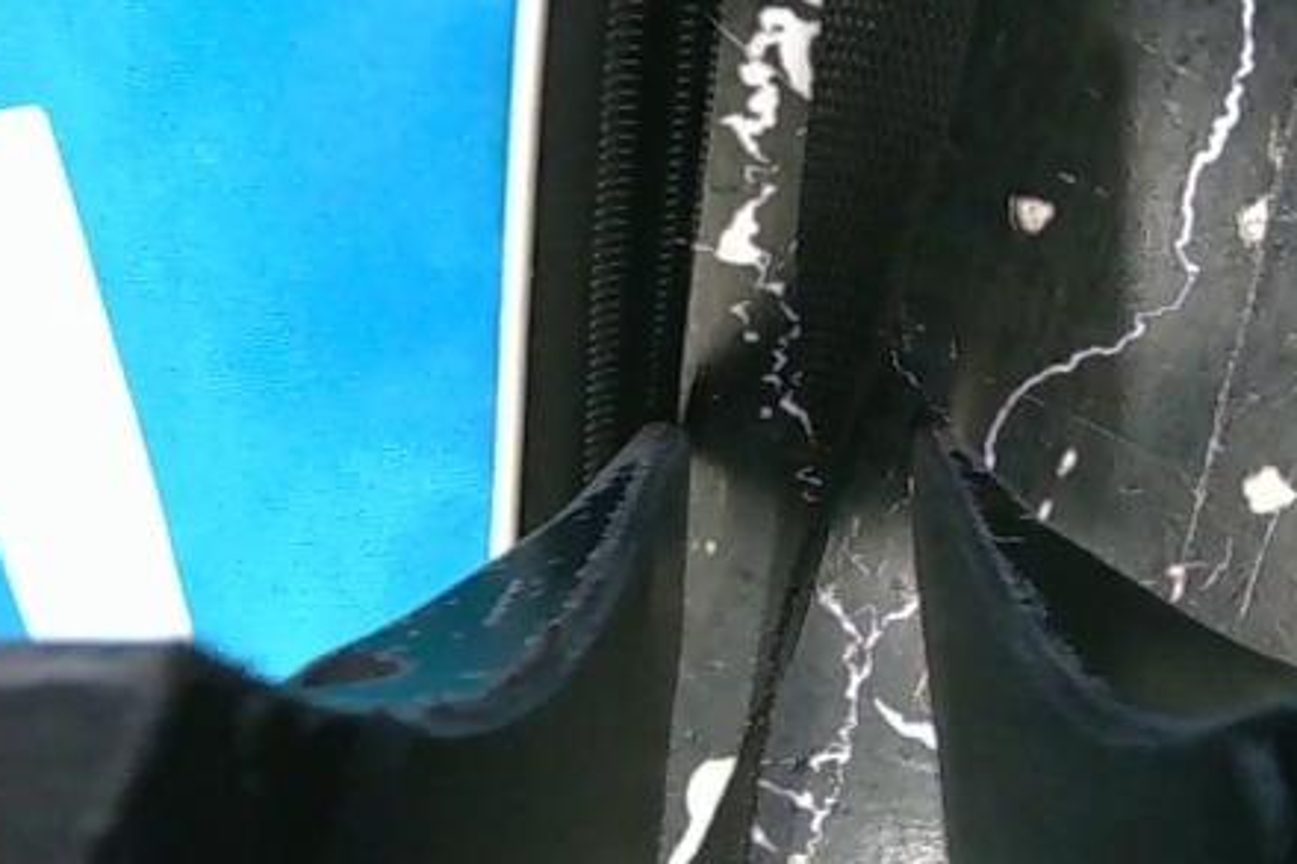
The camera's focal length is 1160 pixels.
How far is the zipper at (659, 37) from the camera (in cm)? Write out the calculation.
Actual span ≈ 1.3 cm
Edge pixels: (607, 33), (712, 42)
Span in the image = √((712 − 607)² + (42 − 33)²) = 105 px
Depth = focal length × actual span / span in the image = 1160 × 1.3 / 105 = 14.4 cm
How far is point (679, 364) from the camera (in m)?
0.15
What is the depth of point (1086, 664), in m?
0.08
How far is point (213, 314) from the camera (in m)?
0.15
